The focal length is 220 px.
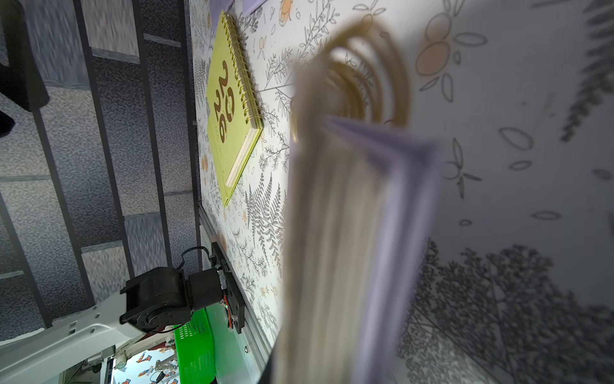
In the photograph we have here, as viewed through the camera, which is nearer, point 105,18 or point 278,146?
point 278,146

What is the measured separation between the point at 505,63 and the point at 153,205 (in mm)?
734

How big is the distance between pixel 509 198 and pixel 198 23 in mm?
507

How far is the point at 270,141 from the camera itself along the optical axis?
0.685 feet

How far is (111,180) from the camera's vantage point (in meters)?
0.53

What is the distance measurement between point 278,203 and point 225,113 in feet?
0.45

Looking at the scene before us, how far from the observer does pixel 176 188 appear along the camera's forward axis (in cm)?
61.8

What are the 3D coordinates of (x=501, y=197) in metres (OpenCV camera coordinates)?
(0.064, 0.001, 0.072)

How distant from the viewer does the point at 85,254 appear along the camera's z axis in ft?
1.80

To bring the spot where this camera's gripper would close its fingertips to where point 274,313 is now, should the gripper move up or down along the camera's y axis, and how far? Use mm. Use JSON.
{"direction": "down", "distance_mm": 78}

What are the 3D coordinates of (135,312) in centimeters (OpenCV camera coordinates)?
(-25.6, 16.2, 31.5)

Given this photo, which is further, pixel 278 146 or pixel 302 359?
pixel 278 146

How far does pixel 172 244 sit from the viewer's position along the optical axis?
664 millimetres

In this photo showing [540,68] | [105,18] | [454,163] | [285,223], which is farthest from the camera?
[105,18]

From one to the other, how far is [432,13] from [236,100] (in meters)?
0.20

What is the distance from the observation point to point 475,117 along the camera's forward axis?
0.07m

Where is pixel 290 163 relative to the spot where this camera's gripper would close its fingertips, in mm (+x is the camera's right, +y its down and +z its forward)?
(-17, -74, 86)

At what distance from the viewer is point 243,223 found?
0.31 m

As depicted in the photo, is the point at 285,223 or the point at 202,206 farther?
the point at 202,206

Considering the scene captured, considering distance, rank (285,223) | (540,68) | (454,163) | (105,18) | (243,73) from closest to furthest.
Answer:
1. (540,68)
2. (454,163)
3. (285,223)
4. (243,73)
5. (105,18)

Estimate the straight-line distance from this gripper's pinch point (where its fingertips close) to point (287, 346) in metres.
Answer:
0.11

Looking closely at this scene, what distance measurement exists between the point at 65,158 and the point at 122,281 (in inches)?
13.36

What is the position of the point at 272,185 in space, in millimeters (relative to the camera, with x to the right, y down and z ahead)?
(-38, -8, 217)

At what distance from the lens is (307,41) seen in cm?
14.7

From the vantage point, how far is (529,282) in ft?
0.23

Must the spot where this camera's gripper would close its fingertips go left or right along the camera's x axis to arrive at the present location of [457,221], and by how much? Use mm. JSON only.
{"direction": "right", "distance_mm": 57}
